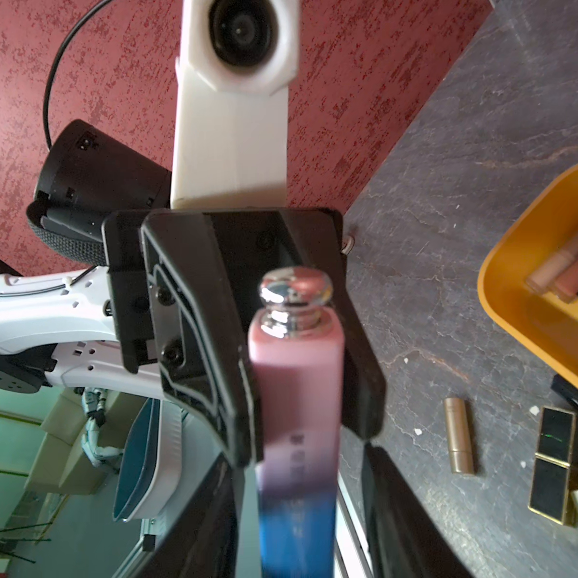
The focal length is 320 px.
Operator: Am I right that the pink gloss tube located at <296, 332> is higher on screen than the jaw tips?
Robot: Yes.
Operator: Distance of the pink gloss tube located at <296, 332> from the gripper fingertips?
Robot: About 4.8 centimeters.
